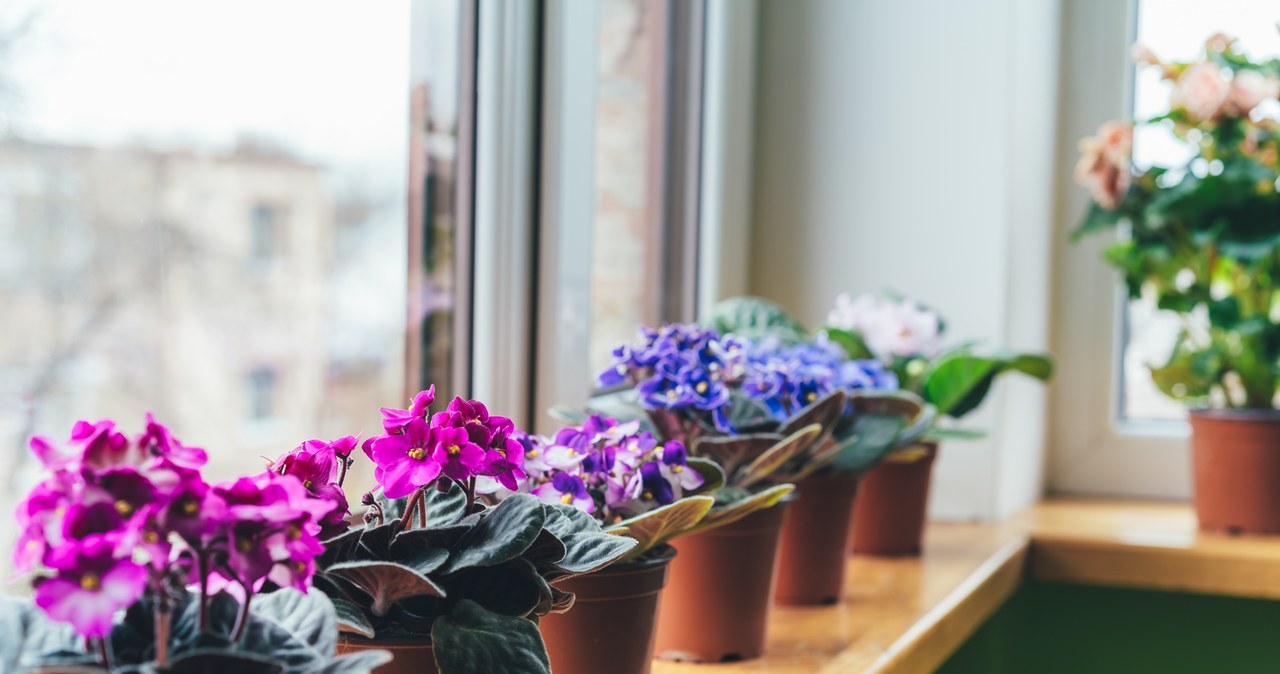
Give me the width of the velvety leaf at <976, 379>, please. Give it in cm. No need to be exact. 5
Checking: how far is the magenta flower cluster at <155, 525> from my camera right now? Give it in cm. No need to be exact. 84
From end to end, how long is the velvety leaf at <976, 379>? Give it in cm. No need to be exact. 12
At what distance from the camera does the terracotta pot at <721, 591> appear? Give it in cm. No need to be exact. 133
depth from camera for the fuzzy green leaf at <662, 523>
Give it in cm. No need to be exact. 114
